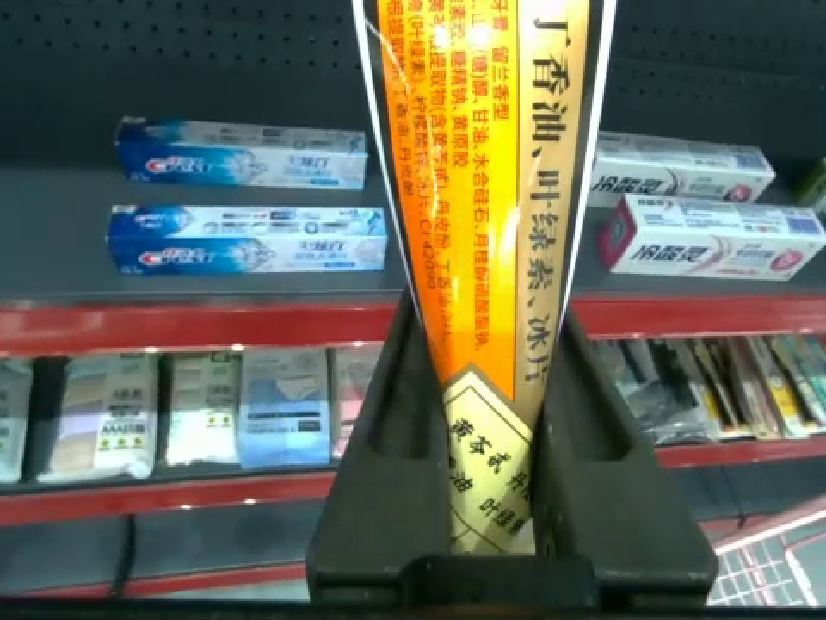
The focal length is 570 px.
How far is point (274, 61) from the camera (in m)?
0.586
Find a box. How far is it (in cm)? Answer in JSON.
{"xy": [176, 152], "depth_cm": 46.3}
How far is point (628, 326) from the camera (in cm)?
51.1
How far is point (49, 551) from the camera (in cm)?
101.0
